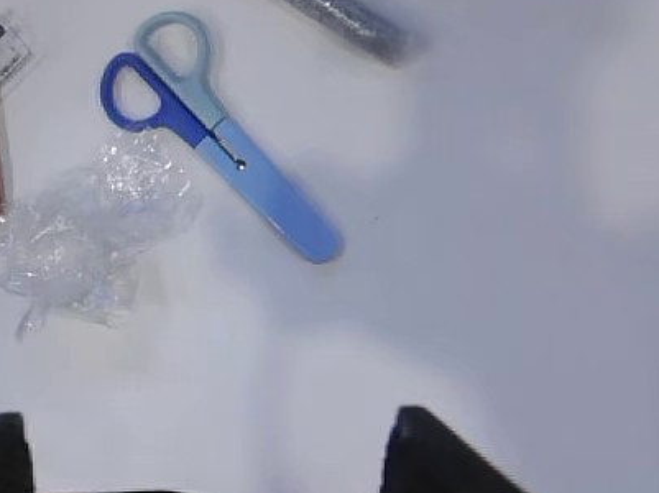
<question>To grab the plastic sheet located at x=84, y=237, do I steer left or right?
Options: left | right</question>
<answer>left</answer>
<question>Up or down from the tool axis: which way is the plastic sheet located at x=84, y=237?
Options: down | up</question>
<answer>down</answer>
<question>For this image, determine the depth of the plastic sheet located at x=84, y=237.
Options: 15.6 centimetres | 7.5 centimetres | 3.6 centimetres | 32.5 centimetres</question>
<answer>32.5 centimetres</answer>
